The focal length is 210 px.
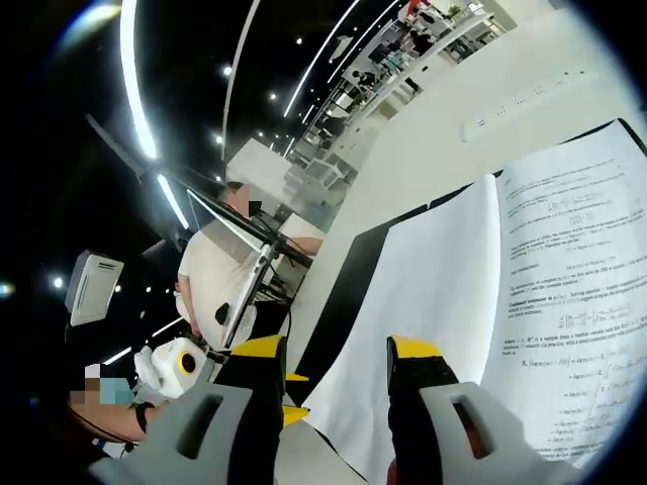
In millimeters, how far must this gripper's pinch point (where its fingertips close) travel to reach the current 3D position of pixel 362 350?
119

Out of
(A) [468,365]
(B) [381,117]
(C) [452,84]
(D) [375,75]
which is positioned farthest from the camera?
(D) [375,75]

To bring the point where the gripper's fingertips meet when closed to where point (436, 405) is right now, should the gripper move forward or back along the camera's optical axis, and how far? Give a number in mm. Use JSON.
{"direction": "back", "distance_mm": 76}

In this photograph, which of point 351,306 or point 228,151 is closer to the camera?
point 351,306

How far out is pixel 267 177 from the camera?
4168 mm

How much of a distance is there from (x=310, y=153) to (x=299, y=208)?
1383mm

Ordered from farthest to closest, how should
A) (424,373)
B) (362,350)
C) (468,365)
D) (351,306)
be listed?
(351,306) > (362,350) > (468,365) > (424,373)

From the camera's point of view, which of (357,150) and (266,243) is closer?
(266,243)

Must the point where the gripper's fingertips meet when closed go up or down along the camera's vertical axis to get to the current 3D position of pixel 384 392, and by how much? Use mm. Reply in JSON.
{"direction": "down", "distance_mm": 71}

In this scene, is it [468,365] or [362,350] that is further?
[362,350]

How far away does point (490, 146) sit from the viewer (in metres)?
0.20

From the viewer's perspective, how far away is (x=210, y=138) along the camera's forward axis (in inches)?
122.02

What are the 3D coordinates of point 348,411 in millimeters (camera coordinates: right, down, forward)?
(18, 173, 175)

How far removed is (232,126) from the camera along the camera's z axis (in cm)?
350.2

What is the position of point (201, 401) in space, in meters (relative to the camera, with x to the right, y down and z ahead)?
(-0.042, 0.050, 0.046)

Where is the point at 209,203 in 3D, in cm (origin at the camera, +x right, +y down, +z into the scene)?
(-28.6, -10.2, 43.7)

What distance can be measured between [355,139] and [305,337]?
2.50m

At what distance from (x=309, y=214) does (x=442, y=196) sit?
394.6 cm

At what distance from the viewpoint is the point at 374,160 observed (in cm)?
67.8

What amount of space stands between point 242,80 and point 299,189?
2416 mm

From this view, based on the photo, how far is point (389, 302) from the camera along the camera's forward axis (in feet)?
0.77

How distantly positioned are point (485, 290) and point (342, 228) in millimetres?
442

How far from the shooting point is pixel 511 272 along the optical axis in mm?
117

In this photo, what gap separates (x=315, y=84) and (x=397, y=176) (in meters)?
5.30

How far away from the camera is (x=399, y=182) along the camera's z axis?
401 mm

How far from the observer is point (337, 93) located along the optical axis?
4101mm

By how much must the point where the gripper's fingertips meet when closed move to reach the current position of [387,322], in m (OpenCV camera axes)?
(0.057, 0.021, 0.092)
